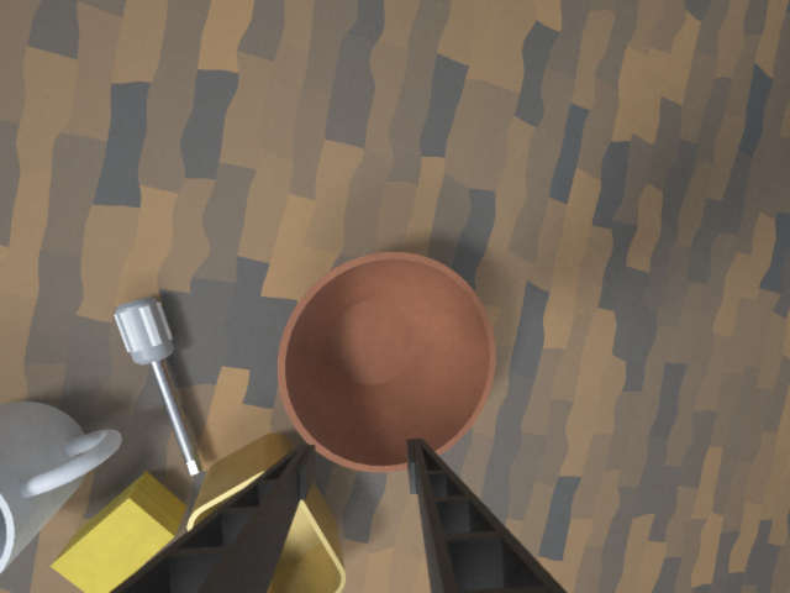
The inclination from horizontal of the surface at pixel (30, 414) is 90°.
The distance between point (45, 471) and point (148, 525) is 0.07 metres.
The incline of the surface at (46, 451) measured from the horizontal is 90°.
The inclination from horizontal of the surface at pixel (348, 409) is 57°.
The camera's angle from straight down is 15°.
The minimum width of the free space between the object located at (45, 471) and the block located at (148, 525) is 0.02 metres.
